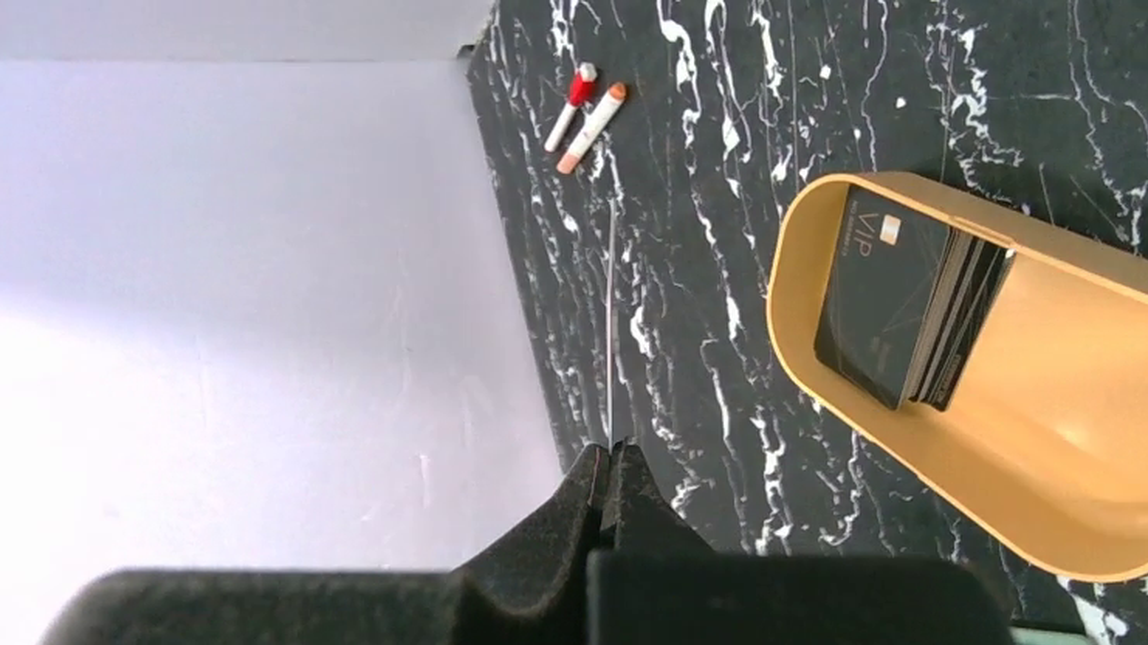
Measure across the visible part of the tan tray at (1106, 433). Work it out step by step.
Actual span: about 10.7 cm
Opposite edges: (963, 512), (1068, 232)
Apparent span = sqrt((1068 - 963)^2 + (512 - 232)^2) = 299 px
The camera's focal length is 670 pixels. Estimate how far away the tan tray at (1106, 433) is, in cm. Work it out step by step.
Distance from the camera = focal length * actual span / apparent span = 670 * 10.7 / 299 = 24.0 cm
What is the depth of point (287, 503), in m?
0.68
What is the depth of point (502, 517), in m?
0.78
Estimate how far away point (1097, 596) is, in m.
0.26
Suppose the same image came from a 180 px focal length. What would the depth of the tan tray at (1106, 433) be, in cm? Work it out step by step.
Distance from the camera = focal length * actual span / apparent span = 180 * 10.7 / 299 = 6.4 cm
